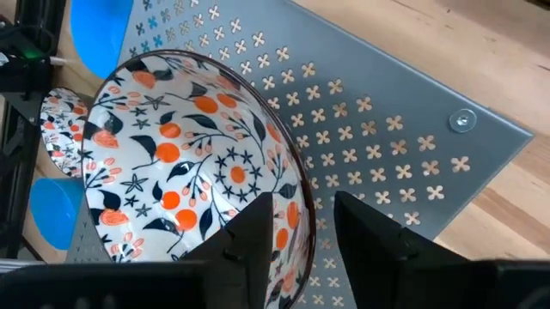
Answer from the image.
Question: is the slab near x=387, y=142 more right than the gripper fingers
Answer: Yes

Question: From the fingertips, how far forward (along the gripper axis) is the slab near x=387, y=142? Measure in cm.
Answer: 2.5 cm along the approach axis.

